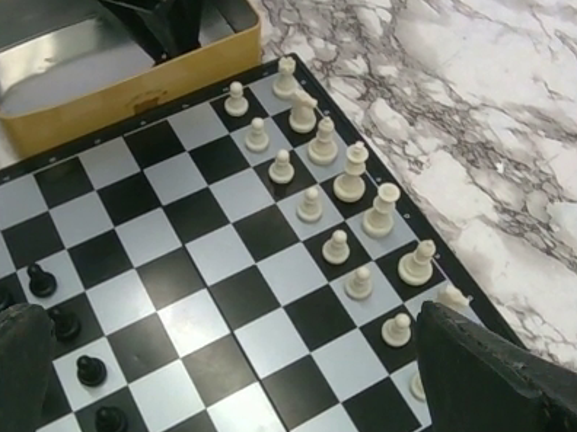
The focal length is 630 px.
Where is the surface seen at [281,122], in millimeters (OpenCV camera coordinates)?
(-5, -63, 433)

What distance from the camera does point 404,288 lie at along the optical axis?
37.3cm

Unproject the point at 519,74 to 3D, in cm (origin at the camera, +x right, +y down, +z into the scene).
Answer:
(17.4, -10.7, 49.2)

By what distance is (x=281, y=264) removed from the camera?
377 mm

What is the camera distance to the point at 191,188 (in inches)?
15.81

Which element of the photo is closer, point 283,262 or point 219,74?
point 283,262

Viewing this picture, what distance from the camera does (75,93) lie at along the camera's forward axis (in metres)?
0.45

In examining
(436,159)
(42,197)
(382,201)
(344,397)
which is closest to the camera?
(344,397)

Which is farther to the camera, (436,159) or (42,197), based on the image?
(436,159)

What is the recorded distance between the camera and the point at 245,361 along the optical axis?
1.132 feet

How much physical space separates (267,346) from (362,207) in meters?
0.11

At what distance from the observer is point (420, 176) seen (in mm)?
437

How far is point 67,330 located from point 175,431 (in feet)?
0.27

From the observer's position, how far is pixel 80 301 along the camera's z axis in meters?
0.36

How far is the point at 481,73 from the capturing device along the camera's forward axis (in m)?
0.49

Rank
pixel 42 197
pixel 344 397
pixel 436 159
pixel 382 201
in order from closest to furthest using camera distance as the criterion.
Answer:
pixel 344 397
pixel 382 201
pixel 42 197
pixel 436 159

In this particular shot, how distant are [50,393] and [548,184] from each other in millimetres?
344

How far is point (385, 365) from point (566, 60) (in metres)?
0.30

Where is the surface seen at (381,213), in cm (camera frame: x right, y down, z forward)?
(5.3, -0.1, 37.2)

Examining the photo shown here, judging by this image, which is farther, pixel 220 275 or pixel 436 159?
pixel 436 159

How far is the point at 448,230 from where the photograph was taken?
1.365ft

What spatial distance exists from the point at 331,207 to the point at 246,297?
0.266ft

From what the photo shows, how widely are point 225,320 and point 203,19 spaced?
0.26 meters
